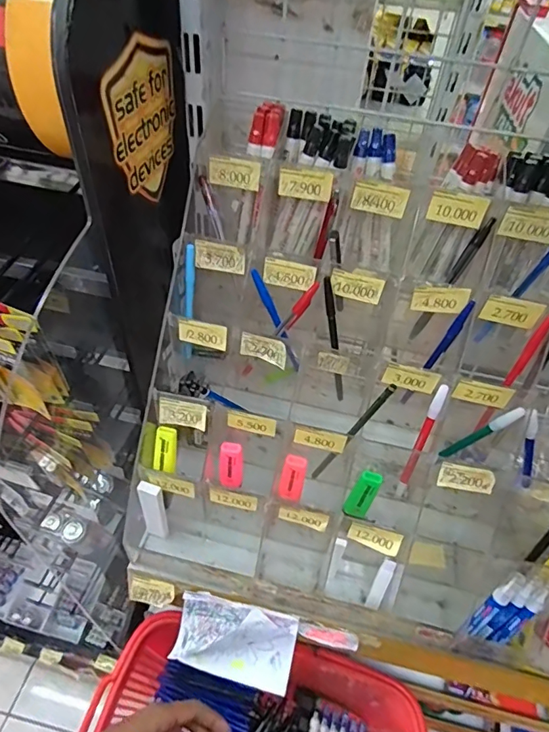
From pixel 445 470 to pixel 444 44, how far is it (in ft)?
2.69

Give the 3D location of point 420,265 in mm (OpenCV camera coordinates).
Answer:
(160, -110, 501)

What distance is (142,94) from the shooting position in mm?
404

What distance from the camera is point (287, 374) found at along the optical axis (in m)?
0.53

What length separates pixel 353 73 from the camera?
0.47 m

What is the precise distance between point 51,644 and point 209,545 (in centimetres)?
91.5

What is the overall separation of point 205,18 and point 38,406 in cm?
38.8

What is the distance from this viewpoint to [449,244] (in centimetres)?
48.0

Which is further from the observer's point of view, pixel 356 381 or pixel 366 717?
pixel 366 717

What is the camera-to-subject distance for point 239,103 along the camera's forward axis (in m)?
0.52

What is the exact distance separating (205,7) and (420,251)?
0.31 meters

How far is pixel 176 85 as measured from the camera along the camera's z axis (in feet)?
1.50

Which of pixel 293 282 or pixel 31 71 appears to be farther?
pixel 293 282

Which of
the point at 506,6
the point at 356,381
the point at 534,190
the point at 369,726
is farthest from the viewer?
the point at 506,6

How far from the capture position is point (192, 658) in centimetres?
50.5

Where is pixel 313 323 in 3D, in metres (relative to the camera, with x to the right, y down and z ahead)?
(0.043, -0.047, 0.506)

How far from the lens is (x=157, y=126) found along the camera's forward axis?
0.44 m

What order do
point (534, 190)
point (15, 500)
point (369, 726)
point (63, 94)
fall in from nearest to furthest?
point (63, 94) → point (534, 190) → point (15, 500) → point (369, 726)

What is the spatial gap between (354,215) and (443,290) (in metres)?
0.13

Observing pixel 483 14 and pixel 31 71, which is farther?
pixel 483 14

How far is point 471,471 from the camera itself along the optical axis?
0.44m

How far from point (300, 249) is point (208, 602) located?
0.40 metres

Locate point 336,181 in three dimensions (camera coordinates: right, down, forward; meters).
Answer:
(0.059, -0.177, 0.439)
